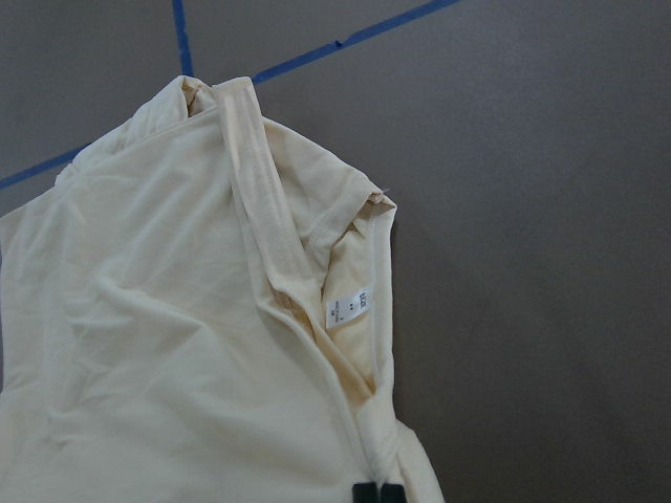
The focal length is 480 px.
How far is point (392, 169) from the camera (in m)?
0.319
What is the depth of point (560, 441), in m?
0.240
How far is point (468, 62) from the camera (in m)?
0.332
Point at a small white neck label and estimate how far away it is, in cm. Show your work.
Pixel: (343, 309)
Opposite edges: (326, 317), (369, 299)
Size in pixels = √((369 − 326)² + (317 − 299)²) = 47 px
Real size ≈ 2.9 cm
Depth = focal length × real size / size in pixels = 480 × 2.9 / 47 = 29.6 cm
